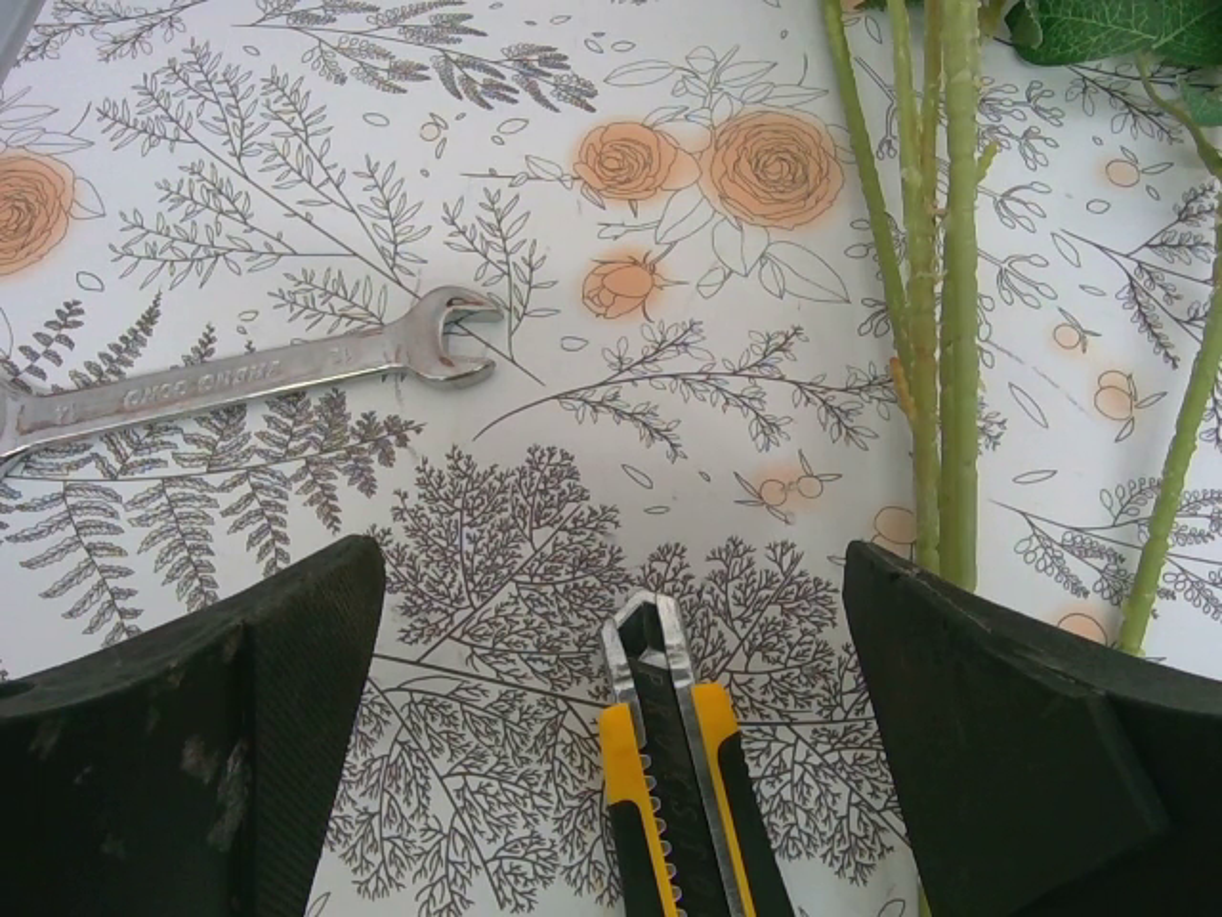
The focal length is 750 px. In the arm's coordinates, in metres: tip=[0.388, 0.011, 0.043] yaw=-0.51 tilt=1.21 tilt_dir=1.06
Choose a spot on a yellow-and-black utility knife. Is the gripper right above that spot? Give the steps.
Yellow-and-black utility knife: pixel (669, 784)
Spot straight below the gripper: (610, 581)
Offset right in the picture ≈ 0.013 m
Offset up in the picture ≈ -0.044 m
Picture right, in the arm's axes = (cos(yaw), sin(yaw)) = (cos(-0.51), sin(-0.51)) = (0.873, -0.488)
Picture up, in the arm's axes = (-sin(yaw), cos(yaw)) = (0.488, 0.873)
Move = offset right * picture right + offset up * picture up = 0.013 * (0.873, -0.488) + (-0.044) * (0.488, 0.873) = (-0.010, -0.045) m
Goal = tip + move = (0.388, 0.011) + (-0.010, -0.045) = (0.378, -0.034) m
Length of the move = sqrt((-0.010)^2 + (-0.045)^2) = 0.046 m
Lined up (within 0.02 m)? 0.046 >= 0.02, so no
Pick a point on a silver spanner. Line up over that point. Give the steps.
Silver spanner: pixel (249, 373)
Spot straight below the gripper: (610, 581)
Offset right in the picture ≈ -0.094 m
Offset up in the picture ≈ 0.053 m
Picture right, in the arm's axes = (cos(yaw), sin(yaw)) = (cos(-0.51), sin(-0.51)) = (0.873, -0.488)
Picture up, in the arm's axes = (-sin(yaw), cos(yaw)) = (0.488, 0.873)
Move = offset right * picture right + offset up * picture up = -0.094 * (0.873, -0.488) + 0.053 * (0.488, 0.873) = (-0.056, 0.092) m
Goal = tip + move = (0.388, 0.011) + (-0.056, 0.092) = (0.332, 0.103) m
Length of the move = sqrt((-0.056)^2 + 0.092^2) = 0.108 m
Already lined up (within 0.02 m)? 0.108 >= 0.02, so no
